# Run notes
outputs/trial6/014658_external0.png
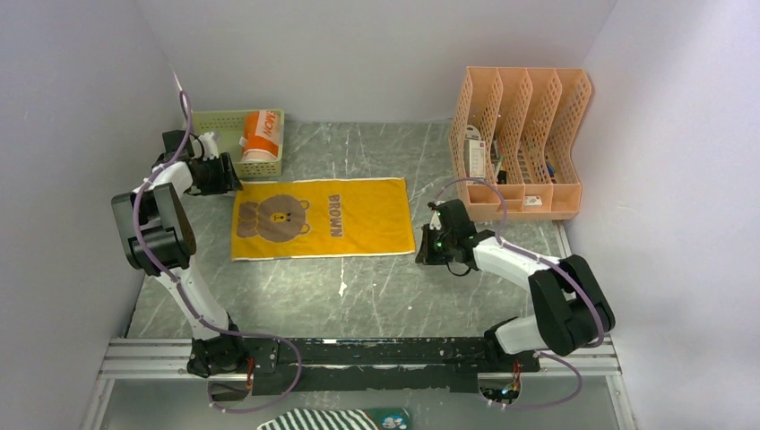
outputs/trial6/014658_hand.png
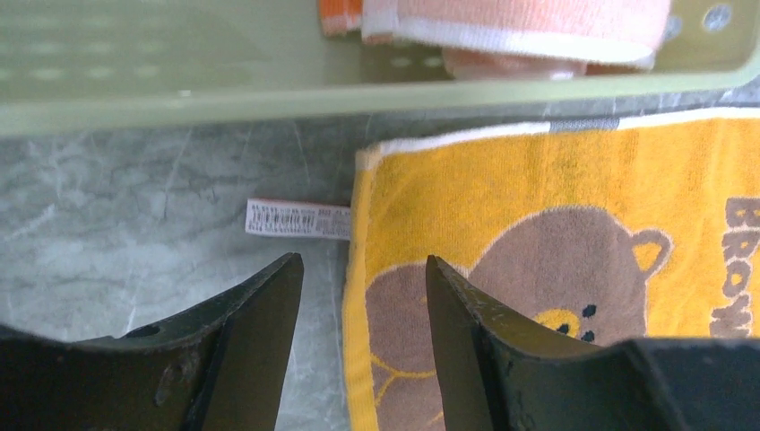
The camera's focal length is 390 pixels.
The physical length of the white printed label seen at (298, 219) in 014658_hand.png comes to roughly 1.8 in.
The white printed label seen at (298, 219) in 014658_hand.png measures 0.6 in across.
